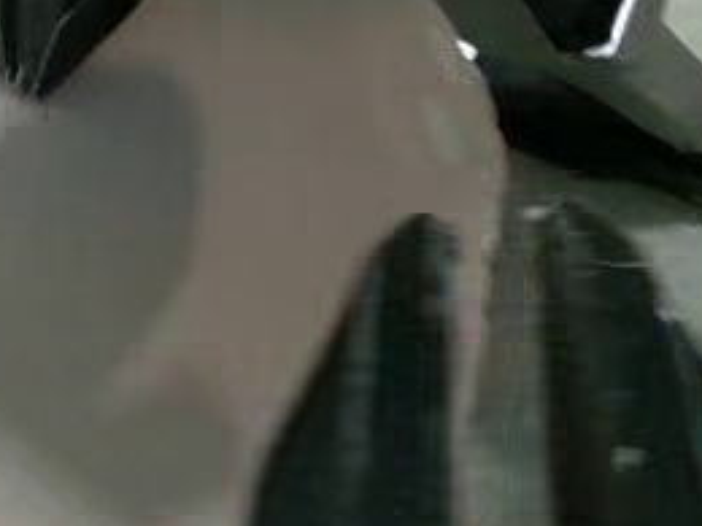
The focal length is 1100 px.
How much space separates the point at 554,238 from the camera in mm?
101

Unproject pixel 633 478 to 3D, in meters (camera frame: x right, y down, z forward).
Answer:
(0.019, 0.014, 0.075)

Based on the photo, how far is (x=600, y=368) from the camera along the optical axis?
8.4 centimetres

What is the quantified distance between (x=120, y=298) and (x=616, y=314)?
79 millimetres

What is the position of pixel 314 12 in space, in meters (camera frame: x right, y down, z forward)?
(-0.006, -0.044, 0.190)

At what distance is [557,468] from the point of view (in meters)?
0.085

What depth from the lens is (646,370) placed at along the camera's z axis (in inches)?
3.28

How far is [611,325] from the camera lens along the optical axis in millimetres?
88

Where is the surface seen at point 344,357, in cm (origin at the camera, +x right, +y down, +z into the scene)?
(0.0, 0.7, 8.9)

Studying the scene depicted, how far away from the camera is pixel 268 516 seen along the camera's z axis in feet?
0.263

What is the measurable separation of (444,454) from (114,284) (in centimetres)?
7.9

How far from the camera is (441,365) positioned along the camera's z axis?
0.289ft

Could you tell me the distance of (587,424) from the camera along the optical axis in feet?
0.266

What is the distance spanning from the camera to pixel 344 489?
0.076m
